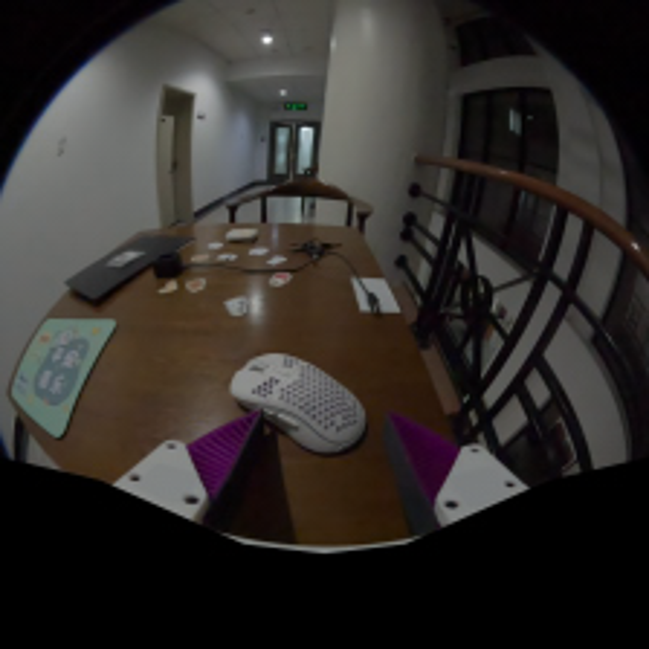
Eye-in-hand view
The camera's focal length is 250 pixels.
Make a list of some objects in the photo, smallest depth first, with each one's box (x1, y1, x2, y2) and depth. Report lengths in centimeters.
- white computer mouse: [232, 353, 365, 455]; 18.7 cm
- playing card: [223, 296, 249, 316]; 33.7 cm
- small black box: [154, 252, 183, 278]; 37.9 cm
- playing card: [269, 272, 293, 287]; 40.5 cm
- white paper sheet: [351, 278, 400, 313]; 40.9 cm
- wooden chair: [226, 171, 374, 232]; 119.8 cm

